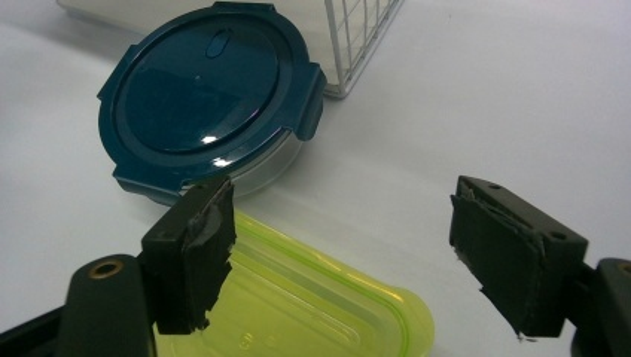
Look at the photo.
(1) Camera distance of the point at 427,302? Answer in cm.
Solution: approximately 19.5 cm
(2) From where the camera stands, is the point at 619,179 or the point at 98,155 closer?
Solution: the point at 619,179
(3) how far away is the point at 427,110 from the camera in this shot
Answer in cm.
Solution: approximately 25.0 cm
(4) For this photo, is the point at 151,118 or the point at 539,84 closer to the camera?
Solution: the point at 151,118
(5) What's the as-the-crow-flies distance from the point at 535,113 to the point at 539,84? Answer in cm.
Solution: approximately 2.7 cm
